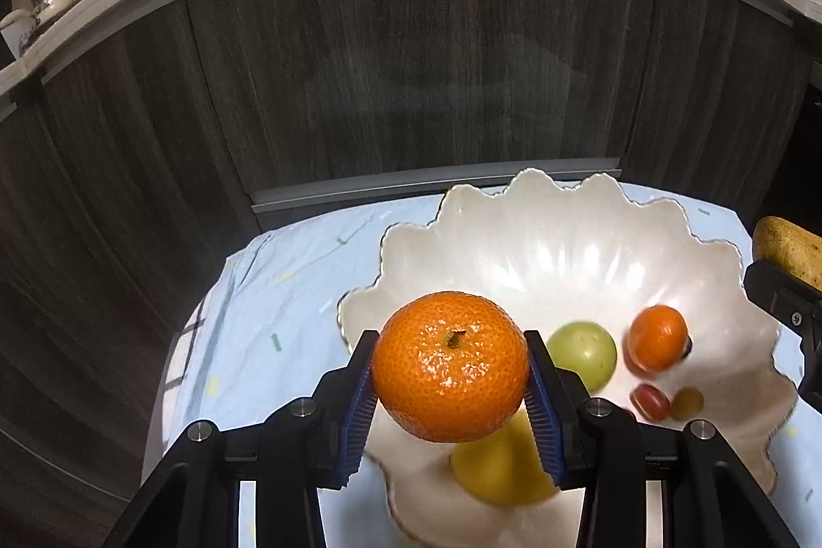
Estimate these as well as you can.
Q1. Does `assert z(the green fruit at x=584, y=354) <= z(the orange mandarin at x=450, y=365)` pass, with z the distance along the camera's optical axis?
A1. No

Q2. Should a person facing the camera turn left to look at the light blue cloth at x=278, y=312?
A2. No

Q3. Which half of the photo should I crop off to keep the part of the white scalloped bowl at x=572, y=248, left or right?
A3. Left

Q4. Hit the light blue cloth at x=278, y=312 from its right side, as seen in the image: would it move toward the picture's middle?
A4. No

